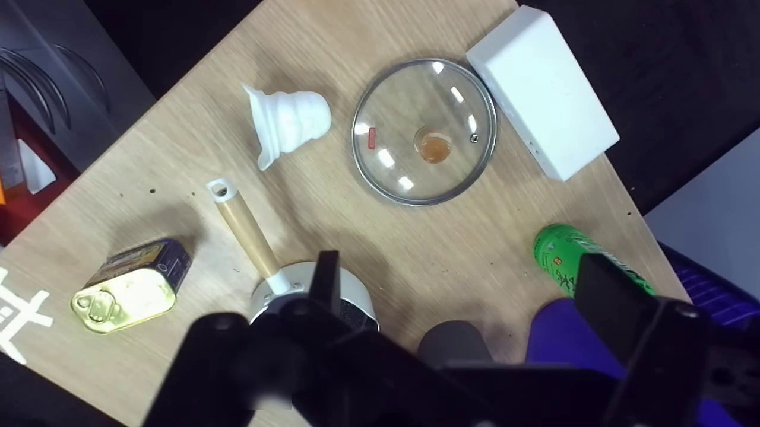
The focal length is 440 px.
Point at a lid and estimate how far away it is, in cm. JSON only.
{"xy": [423, 134], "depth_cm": 46.5}
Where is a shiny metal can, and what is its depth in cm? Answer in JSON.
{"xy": [127, 294], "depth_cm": 45.0}
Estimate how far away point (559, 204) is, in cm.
58.1
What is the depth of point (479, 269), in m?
0.604
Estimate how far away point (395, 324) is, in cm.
61.9
